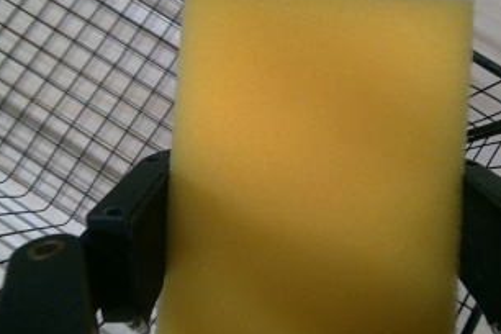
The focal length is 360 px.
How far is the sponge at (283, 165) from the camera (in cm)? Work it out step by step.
True span ≈ 6.6 cm
Edges: (171, 158), (460, 178)
Span in pixels = sqrt((460 - 171)^2 + (178 - 158)^2) = 290 px
Distance = focal length * true span / span in pixels = 360 * 6.6 / 290 = 8.2 cm
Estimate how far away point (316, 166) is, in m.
0.079
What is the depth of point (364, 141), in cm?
7.9
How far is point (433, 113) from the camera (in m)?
0.080
